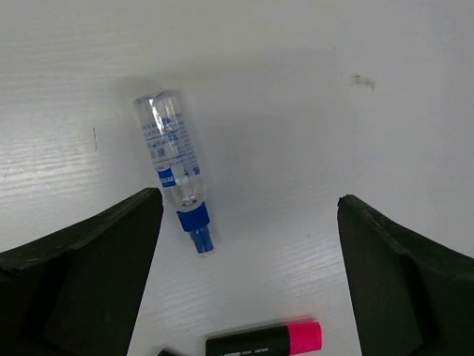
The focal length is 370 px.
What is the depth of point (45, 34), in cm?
26.1
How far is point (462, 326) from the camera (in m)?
0.06
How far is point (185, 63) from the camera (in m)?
0.29
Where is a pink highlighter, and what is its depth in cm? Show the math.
Location: (297, 337)
Edges: (207, 355), (321, 333)
Span in pixels = √((321 - 207)² + (355 - 333)²) = 116 px
True span ≈ 10.4 cm
Depth = focal length × true span / span in pixels = 370 × 10.4 / 116 = 33.2 cm
